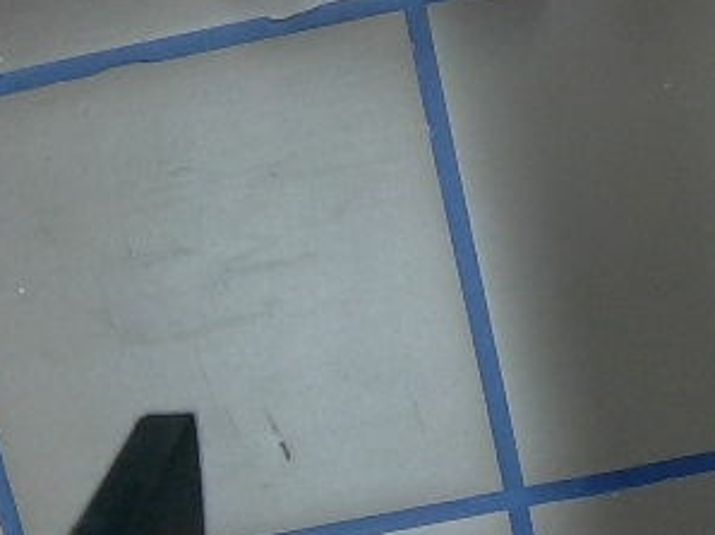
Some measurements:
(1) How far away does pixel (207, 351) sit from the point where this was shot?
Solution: Roughly 52.6 centimeters
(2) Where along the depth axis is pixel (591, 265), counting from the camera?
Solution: Roughly 49.7 centimeters
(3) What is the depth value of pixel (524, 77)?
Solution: Roughly 48.2 centimeters
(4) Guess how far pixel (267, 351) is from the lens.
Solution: Roughly 52.3 centimeters
